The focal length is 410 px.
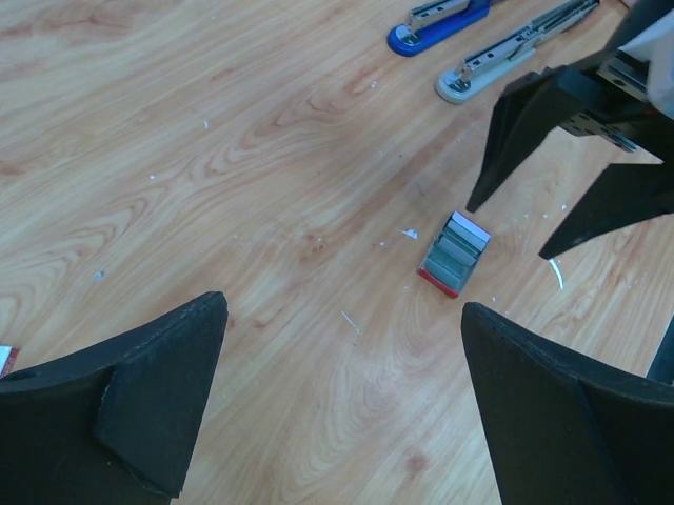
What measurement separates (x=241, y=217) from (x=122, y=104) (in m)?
0.137

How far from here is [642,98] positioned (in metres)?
0.186

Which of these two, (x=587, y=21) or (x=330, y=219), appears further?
(x=587, y=21)

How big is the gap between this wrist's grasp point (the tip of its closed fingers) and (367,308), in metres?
0.162

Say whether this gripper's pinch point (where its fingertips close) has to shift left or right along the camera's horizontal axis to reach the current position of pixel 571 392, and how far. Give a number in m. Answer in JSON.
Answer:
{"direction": "right", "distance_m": 0.043}

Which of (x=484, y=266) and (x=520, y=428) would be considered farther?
(x=484, y=266)

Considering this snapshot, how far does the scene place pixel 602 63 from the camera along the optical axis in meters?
0.189

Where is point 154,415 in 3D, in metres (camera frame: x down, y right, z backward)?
(0.038, -0.045, -0.097)

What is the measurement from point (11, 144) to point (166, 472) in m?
0.305

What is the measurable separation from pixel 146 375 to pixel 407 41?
1.398 ft

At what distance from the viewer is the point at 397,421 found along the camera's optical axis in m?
0.283

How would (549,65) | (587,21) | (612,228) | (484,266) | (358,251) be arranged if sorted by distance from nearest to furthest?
(612,228) < (358,251) < (484,266) < (549,65) < (587,21)

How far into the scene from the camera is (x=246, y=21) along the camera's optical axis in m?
0.393

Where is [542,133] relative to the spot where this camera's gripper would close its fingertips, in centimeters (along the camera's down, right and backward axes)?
(-8.5, 10.9, -7.3)

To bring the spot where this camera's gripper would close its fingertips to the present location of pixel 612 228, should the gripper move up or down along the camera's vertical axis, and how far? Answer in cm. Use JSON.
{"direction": "up", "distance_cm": 3.5}

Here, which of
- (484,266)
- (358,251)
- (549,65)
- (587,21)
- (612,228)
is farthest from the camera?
(587,21)

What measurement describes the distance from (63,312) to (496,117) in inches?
12.28

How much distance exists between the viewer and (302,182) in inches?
13.34

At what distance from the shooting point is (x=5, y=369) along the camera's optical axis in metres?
0.238

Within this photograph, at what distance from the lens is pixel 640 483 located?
61 mm

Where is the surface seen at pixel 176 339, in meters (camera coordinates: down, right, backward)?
(0.022, -0.044, -0.107)

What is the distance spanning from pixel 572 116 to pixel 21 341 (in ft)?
1.101

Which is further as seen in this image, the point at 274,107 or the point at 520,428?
the point at 274,107

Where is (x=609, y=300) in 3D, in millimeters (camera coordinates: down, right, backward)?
(39, 238, -364)

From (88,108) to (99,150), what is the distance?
0.134ft

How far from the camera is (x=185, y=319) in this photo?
11.6cm

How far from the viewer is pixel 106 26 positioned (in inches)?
13.92
